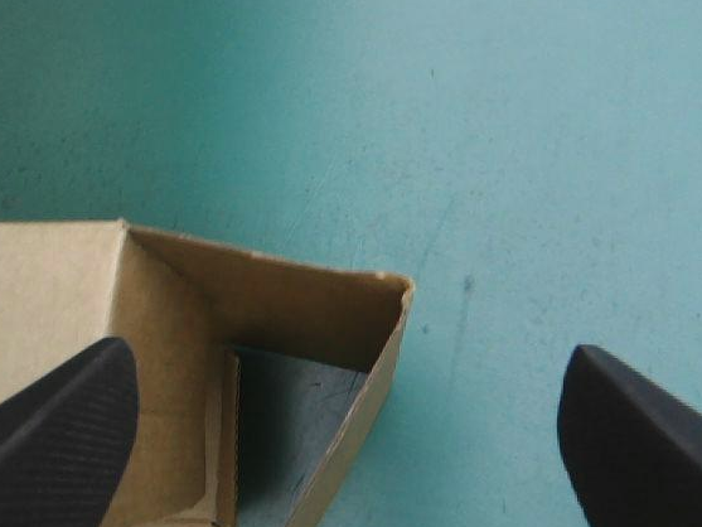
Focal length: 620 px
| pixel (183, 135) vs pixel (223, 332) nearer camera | pixel (223, 332) |
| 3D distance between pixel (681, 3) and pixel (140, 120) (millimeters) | 377 |
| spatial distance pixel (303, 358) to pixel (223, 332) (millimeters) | 53 |
